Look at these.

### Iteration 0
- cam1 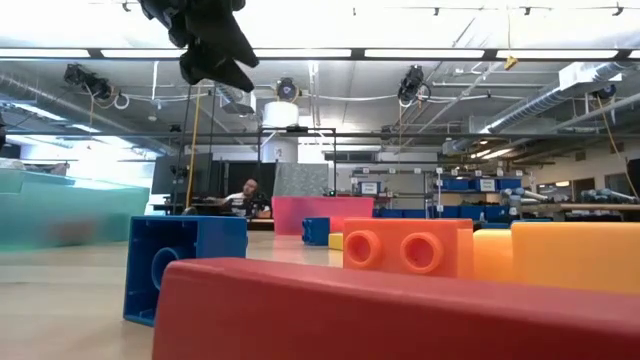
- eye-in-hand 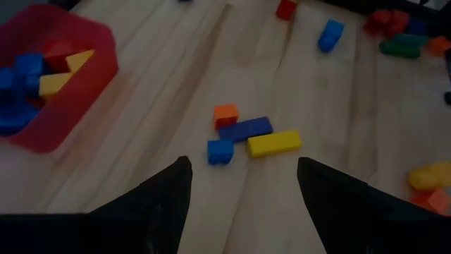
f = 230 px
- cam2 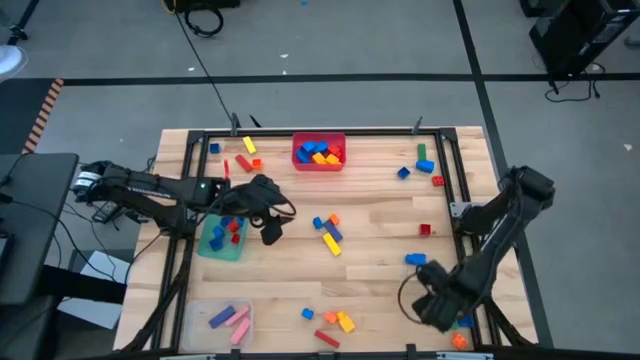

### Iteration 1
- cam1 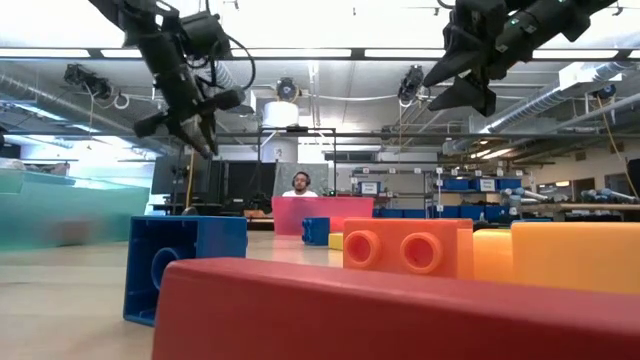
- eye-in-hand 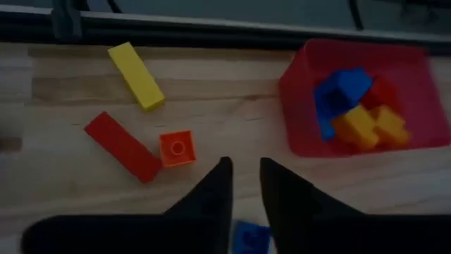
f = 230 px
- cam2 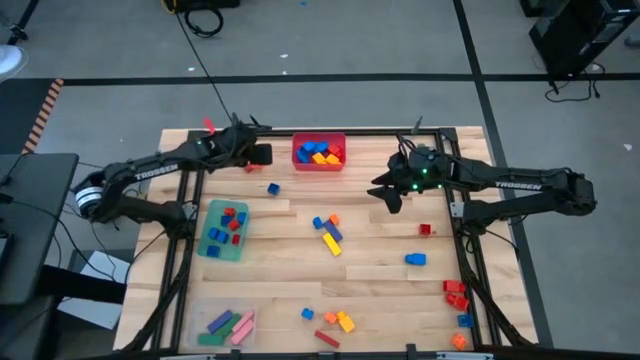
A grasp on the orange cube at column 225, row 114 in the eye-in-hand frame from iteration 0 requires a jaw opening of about 3.4 cm.
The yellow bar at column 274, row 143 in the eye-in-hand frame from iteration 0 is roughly 2.8 cm across.
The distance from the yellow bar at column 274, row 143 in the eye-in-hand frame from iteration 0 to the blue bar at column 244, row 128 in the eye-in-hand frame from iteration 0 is 4.6 cm.
